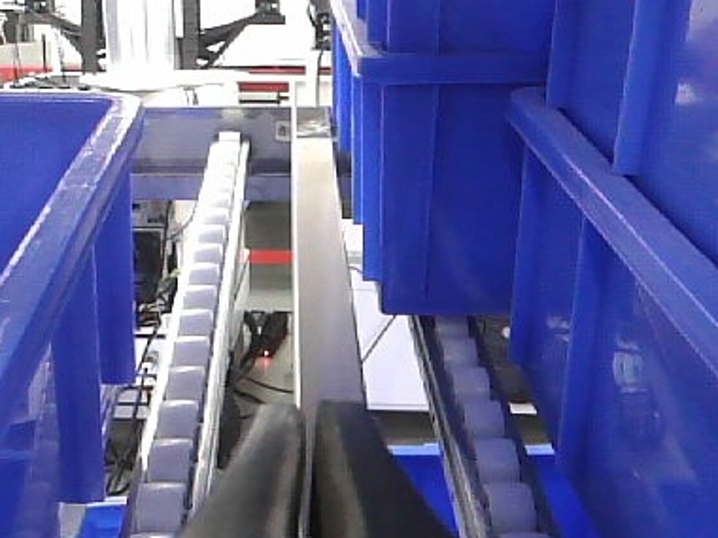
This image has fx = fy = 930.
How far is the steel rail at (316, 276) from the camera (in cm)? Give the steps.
Physical size ≈ 3.7 cm
Edges: (294, 278), (349, 274)
Apparent size = √((349 − 294)² + (278 − 274)²) = 55 px
Depth = focal length × physical size ÷ apparent size = 930 × 3.7 ÷ 55 = 62.6 cm
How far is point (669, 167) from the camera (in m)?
0.351
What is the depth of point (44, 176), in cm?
50.2
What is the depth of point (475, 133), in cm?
54.8
